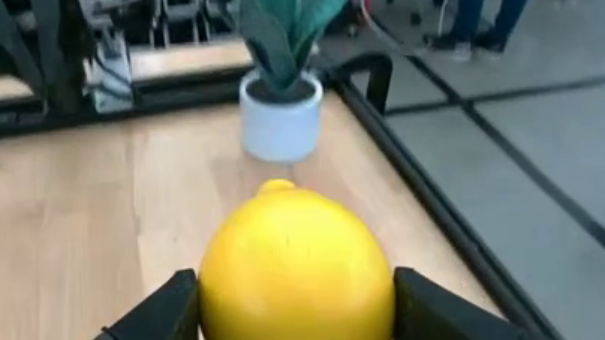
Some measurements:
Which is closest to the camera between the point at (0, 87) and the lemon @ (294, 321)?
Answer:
The lemon @ (294, 321)
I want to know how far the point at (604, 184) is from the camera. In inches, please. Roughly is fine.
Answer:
79 in
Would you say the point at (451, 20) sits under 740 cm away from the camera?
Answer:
Yes
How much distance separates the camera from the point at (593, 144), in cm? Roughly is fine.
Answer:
221 cm
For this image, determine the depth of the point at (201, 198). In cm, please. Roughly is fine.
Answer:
52 cm
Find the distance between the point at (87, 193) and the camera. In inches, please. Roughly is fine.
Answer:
20 in
